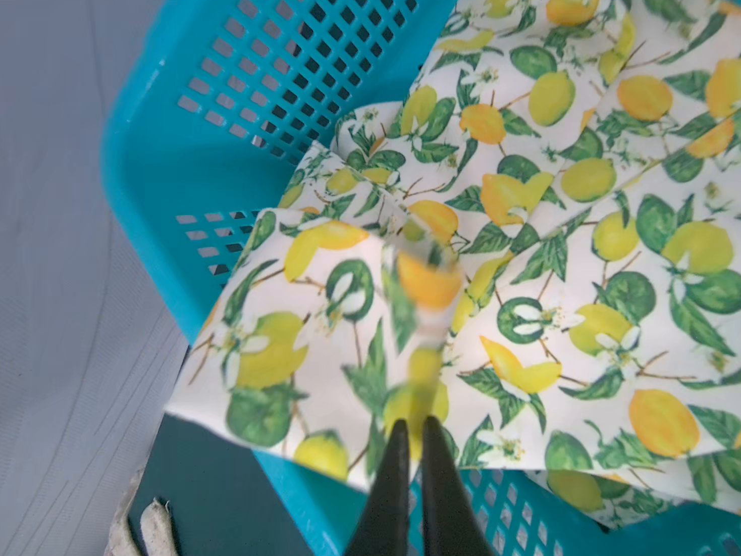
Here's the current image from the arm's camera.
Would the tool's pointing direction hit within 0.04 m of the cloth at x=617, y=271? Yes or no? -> no
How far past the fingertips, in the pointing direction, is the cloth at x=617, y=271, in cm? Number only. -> 5.9
